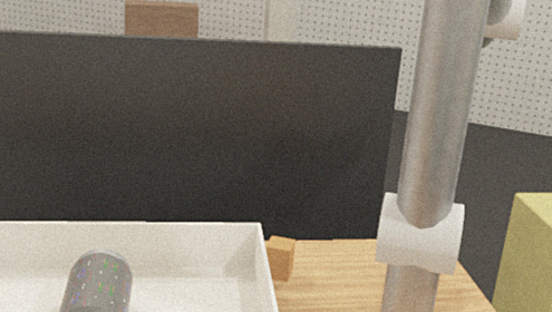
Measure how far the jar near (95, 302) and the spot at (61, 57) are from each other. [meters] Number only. 0.667
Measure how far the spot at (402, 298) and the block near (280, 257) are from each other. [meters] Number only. 0.251
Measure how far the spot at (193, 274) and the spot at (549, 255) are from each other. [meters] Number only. 1.202
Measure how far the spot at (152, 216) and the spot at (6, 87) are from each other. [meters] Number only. 0.384
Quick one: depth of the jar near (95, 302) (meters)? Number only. 0.838
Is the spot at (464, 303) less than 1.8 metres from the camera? yes
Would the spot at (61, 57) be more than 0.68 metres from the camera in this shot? yes
